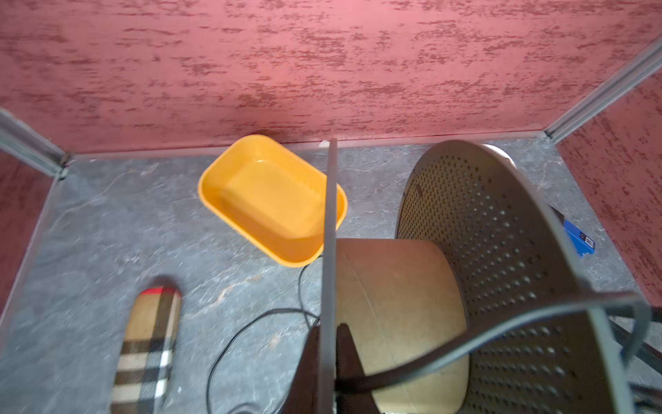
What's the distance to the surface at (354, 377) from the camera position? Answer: 7 centimeters
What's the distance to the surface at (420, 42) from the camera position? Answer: 37 centimeters
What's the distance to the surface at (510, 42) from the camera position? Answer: 40 centimeters
